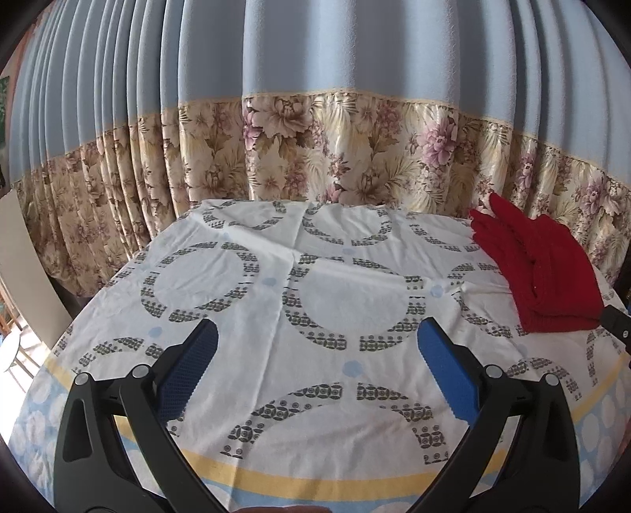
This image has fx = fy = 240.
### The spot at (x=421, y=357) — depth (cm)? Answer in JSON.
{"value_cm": 20.1}

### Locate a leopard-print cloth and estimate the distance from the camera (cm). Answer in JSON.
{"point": null, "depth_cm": null}

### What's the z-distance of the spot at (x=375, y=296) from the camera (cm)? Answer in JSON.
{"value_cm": 27.5}

